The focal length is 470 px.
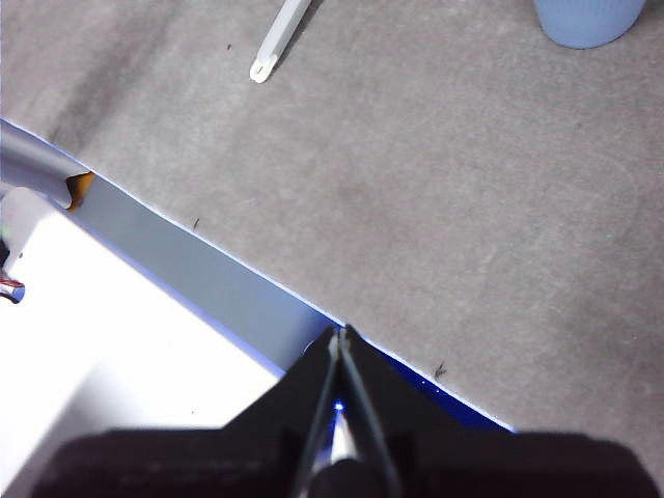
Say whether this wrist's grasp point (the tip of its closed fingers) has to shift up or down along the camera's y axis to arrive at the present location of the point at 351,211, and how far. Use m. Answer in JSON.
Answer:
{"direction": "up", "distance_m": 0.051}

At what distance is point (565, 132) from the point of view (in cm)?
27.6

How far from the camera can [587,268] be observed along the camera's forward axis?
10.04 inches

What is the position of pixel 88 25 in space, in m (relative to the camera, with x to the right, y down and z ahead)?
(-0.266, -0.235, 0.496)

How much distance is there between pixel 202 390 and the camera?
1.094 ft

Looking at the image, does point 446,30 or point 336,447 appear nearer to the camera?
point 336,447

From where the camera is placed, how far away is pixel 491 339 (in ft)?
0.871

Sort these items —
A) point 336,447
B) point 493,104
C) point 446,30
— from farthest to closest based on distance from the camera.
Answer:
1. point 446,30
2. point 493,104
3. point 336,447

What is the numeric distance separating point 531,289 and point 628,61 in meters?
0.145

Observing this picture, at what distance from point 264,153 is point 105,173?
6.62 inches

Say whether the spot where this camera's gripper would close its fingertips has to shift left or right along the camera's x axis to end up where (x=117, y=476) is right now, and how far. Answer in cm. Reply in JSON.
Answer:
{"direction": "left", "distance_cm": 2.5}

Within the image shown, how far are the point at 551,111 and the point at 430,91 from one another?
79mm

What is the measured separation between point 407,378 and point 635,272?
0.140 metres

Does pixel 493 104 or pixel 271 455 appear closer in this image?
pixel 271 455

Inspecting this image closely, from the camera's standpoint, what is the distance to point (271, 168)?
0.356m

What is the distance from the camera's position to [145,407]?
34.9 centimetres

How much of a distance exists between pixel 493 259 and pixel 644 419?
0.353 feet

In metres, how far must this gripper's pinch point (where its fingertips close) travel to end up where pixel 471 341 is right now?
0.158

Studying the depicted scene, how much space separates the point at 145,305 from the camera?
1.230 feet

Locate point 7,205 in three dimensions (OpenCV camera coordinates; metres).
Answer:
(-0.338, -0.042, 0.477)

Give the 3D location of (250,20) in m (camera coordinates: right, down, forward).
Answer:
(-0.077, -0.195, 0.402)

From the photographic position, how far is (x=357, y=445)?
0.100m

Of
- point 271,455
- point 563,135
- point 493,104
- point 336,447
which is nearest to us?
point 271,455

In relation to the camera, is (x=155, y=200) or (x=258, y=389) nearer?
(x=258, y=389)

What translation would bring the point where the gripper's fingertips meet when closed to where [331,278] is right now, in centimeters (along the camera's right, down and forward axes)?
(-0.6, -0.5, 18.1)

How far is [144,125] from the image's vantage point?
423 mm

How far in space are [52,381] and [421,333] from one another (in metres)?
0.318
